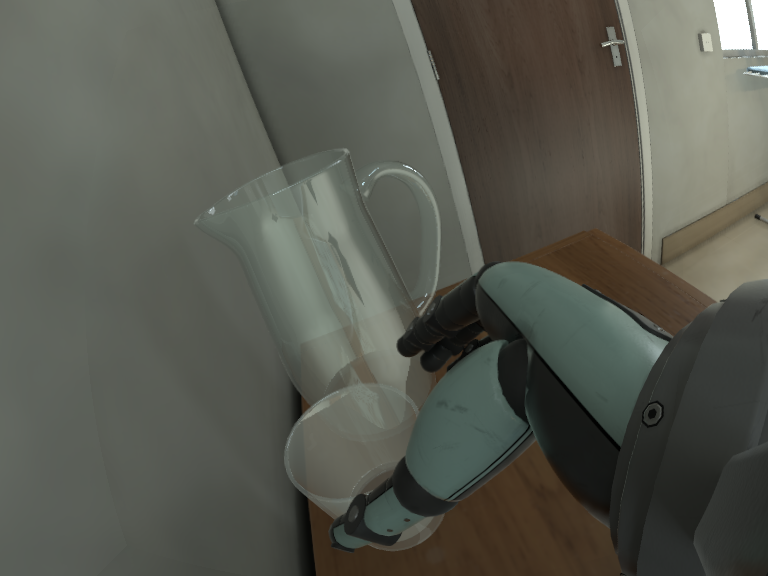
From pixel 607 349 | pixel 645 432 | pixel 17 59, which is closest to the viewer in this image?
pixel 645 432

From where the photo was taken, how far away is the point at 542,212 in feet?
4.10

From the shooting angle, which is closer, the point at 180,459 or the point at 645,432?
the point at 645,432

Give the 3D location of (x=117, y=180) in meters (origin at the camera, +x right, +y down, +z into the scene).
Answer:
(-0.165, -0.066, 0.189)

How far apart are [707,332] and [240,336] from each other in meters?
0.32

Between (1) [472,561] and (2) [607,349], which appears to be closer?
(2) [607,349]

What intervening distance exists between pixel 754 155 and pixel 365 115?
2192mm

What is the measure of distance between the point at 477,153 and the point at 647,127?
77.2cm

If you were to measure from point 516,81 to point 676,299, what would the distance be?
3.225ft

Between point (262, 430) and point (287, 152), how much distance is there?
0.88 metres

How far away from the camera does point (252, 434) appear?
0.842 feet

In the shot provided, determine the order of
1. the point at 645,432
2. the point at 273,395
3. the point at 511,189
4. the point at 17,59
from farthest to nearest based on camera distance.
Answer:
the point at 511,189, the point at 273,395, the point at 17,59, the point at 645,432

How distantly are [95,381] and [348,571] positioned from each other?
7.68 inches

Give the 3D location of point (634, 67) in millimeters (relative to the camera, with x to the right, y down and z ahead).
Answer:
(929, -818, 1031)

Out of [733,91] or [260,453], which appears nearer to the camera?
[260,453]

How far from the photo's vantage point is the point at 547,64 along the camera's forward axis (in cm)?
100.6

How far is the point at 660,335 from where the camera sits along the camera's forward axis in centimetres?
6.5

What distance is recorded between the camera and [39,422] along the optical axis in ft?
0.28

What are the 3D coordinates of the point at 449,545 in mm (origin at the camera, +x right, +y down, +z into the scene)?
(42, 165, 203)

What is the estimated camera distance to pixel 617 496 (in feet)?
0.15

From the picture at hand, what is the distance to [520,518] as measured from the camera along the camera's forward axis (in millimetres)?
202

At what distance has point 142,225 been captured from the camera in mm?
208

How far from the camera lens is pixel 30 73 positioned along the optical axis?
0.364ft
